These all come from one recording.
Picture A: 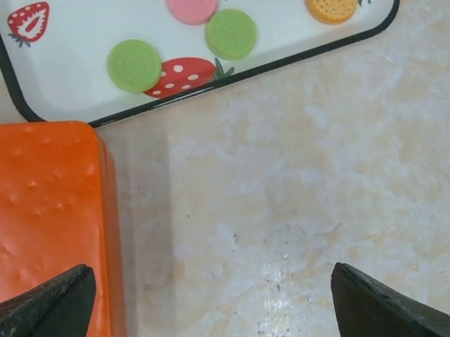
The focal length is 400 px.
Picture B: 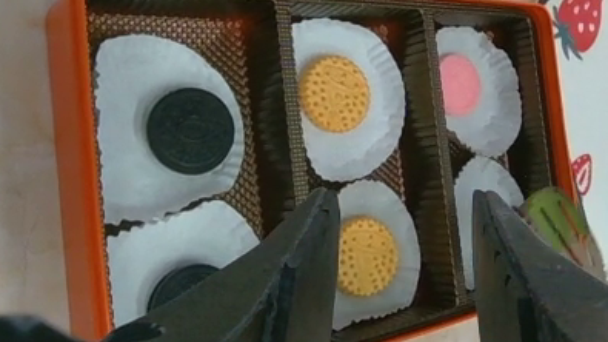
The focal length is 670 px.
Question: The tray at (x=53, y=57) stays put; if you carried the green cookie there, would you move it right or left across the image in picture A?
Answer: left

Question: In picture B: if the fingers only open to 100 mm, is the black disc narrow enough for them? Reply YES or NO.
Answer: YES

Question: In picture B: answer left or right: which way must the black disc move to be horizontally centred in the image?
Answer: right

